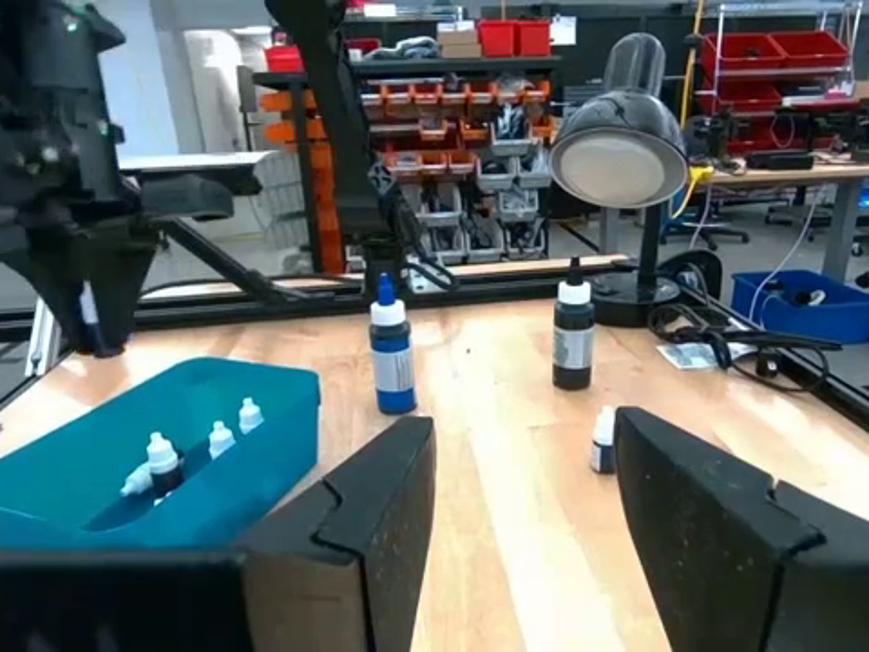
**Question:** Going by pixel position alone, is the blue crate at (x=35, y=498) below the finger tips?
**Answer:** Yes.

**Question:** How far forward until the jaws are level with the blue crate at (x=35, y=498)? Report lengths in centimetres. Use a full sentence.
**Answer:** The axial distance from the jaws to the blue crate at (x=35, y=498) is 19.6 cm.

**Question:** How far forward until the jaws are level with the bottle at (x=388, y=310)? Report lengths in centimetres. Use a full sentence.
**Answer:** The axial distance from the jaws to the bottle at (x=388, y=310) is 35.6 cm.

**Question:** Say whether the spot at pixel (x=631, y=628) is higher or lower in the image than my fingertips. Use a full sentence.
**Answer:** In the image, the spot at pixel (x=631, y=628) appears lower than the fingertips.

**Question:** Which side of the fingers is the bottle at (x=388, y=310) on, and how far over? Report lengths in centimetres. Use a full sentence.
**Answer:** To line the gripper up with the bottle at (x=388, y=310), it needs to move 7.8 cm to the left.

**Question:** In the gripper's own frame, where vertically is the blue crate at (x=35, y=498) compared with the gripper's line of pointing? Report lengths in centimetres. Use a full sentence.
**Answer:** The up/down offset of the blue crate at (x=35, y=498) from the tool axis, in the gripper's own frame, is 16.3 cm down.

